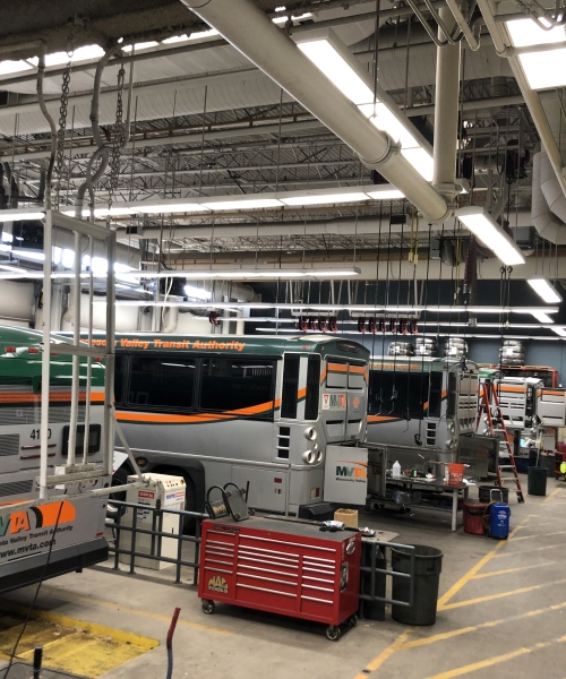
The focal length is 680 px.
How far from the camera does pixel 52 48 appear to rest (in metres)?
5.62

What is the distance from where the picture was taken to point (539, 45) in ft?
12.9

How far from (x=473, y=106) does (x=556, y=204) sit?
181cm

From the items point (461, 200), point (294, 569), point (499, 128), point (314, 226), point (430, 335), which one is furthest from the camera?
point (430, 335)

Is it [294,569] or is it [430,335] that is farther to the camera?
[430,335]

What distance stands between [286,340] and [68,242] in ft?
26.6

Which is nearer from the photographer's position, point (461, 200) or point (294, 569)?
point (294, 569)

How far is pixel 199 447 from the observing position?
9.96 m

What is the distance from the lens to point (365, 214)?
1753 centimetres

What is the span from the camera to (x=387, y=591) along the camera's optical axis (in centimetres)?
758

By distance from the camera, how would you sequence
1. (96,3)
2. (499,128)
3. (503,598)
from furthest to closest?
(499,128) → (503,598) → (96,3)

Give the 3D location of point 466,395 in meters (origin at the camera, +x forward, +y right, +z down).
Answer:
(14.66, 3.99, 1.21)

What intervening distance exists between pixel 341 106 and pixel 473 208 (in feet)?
7.34

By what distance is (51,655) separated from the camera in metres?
5.39

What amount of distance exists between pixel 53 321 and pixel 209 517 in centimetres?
1526

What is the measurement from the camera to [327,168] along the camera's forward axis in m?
15.3

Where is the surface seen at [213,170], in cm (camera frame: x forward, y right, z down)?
(1405, -145, -351)

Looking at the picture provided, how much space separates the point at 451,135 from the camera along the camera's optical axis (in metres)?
6.48

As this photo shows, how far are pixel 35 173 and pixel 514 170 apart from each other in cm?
1184

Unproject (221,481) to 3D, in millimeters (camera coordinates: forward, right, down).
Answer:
(9695, -884, 2036)

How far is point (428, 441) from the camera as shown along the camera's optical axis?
45.6 ft

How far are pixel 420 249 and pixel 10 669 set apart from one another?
1683 centimetres

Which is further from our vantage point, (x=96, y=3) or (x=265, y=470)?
(x=265, y=470)
